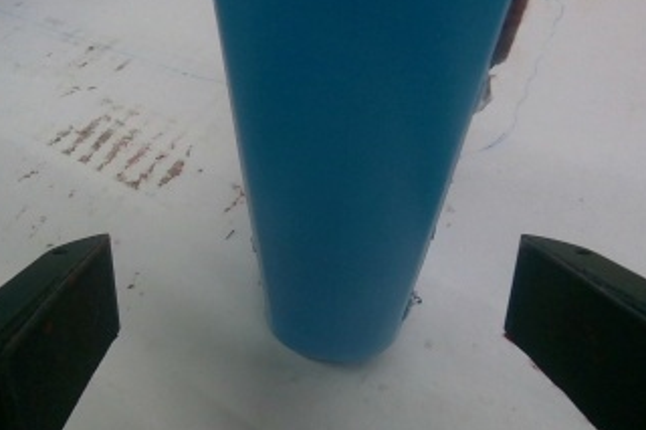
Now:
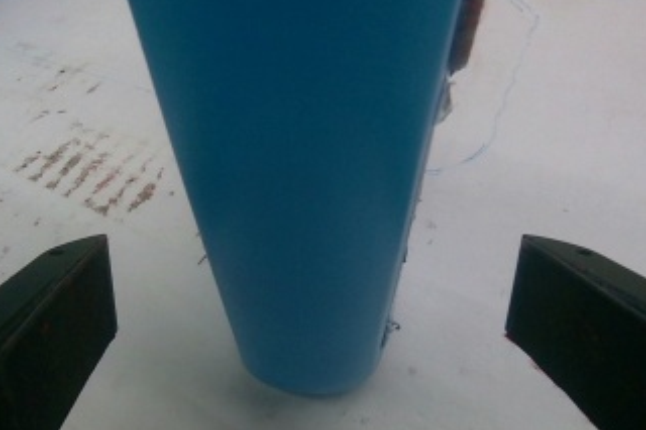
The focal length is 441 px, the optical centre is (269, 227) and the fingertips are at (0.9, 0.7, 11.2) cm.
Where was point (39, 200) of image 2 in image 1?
[73, 173]
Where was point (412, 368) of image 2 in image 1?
[429, 341]
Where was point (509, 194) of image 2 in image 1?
[526, 182]
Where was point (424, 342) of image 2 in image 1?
[442, 317]
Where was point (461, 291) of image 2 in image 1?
[477, 273]
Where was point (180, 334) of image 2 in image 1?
[208, 303]
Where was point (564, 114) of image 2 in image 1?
[584, 105]
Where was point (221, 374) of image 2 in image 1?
[245, 341]
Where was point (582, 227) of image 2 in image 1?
[596, 216]
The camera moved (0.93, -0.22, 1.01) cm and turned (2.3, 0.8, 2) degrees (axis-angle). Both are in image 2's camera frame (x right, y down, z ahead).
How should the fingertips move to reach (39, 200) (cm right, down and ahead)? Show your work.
In image 1: (73, 173)
Lens distortion: small
Without the rotation = (73, 173) rotated by (-2.3, -0.8, -2) degrees = (65, 198)
Disparity in x = 65 − 39 = 26 px
Pixels from centre = 65 − 269 = -204 px
Depth = (focal length × move right − pixels from centre × move ahead) / disparity = (441 × 0.93 − (-204) × 1.01) / 26 = (410.13 − (-206.04)) / 26 = 616.17 / 26 = 23.7 cm
Right of the camera = (x − centre x) × depth / focal length = (39 − 269) × 23.7 / 441 = -12.4 cm
Down from the camera = (y − centre y) × depth / focal length = (200 − 227) × 23.7 / 441 = -1.5 cm
Offset = (right, down, depth) − fingertips = (-12.4, -1.5, 23.7) − (0.9, 0.7, 11.2) = (-13.3, -2.2, 12.5) cm
If I closed now, would that point be between the fingertips? no
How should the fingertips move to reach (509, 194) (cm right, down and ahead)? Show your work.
In image 1: (526, 182)
Lens distortion: small
Without the rotation = (526, 182) rotated by (-2.3, -0.8, -2) degrees = (516, 191)
Disparity in x = 516 − 509 = 7 px, too small to triangulate
Estimated depth ≈ 21.8 cm
Right of the camera = (x − centre x) × depth / focal length = (509 − 269) × 21.8 / 441 = 11.9 cm
Down from the camera = (y − centre y) × depth / focal length = (194 − 227) × 21.8 / 441 = -1.6 cm
Offset = (right, down, depth) − fingertips = (11.9, -1.6, 21.8) − (0.9, 0.7, 11.2) = (11.0, -2.3, 10.6) cm
If I closed now, would that point be between the fingertips? no
